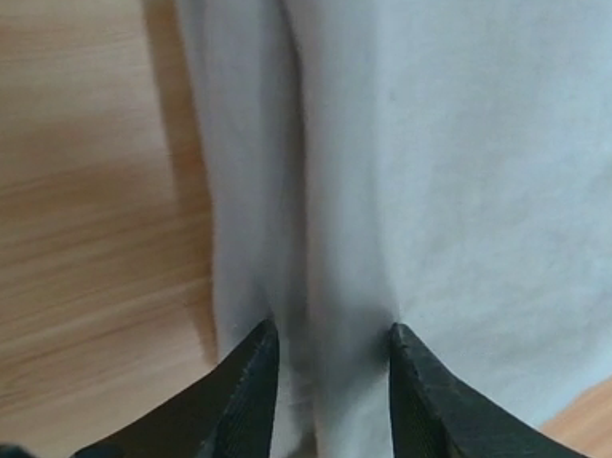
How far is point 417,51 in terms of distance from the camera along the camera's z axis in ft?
0.464

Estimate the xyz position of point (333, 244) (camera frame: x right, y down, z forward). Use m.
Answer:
(0.006, 0.004, 0.138)

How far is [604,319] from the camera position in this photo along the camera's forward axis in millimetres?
204

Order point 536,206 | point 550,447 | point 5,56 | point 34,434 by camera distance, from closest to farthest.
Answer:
point 550,447, point 5,56, point 34,434, point 536,206

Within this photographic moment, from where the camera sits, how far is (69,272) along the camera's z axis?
5.34 inches

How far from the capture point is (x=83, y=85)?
4.95 inches

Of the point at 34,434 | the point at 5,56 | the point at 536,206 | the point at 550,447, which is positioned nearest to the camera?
the point at 550,447

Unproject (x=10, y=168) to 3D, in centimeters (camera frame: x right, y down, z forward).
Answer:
(-5.7, -1.2, 12.4)

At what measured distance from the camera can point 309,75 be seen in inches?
5.03

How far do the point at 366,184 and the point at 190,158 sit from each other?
0.040 m

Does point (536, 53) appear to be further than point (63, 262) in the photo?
Yes

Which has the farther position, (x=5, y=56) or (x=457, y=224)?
(x=457, y=224)

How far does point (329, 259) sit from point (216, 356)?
45 millimetres

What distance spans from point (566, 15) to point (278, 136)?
3.33 inches

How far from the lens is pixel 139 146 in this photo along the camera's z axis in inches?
5.30

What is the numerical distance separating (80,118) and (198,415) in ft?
0.223

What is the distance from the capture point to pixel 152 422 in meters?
0.089

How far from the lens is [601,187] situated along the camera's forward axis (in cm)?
18.4

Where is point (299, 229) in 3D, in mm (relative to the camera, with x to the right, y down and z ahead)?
(-1, 0, 141)

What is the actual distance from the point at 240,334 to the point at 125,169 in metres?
0.047

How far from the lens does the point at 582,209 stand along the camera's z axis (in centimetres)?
18.4

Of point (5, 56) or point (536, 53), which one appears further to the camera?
point (536, 53)

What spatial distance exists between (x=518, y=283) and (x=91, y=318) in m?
0.117
